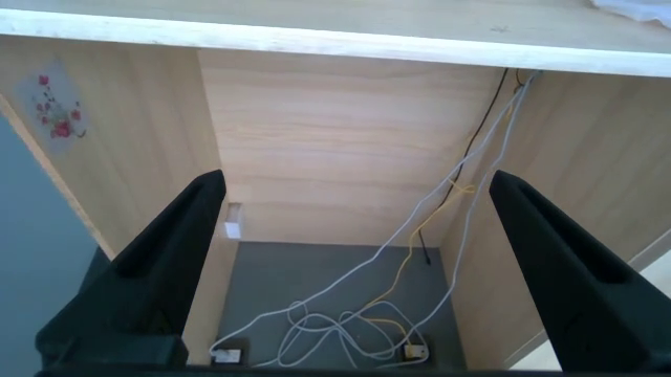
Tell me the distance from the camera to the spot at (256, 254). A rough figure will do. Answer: 122 centimetres
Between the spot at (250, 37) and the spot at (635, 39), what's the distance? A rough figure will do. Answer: 31 centimetres
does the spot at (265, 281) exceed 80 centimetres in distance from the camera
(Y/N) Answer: Y
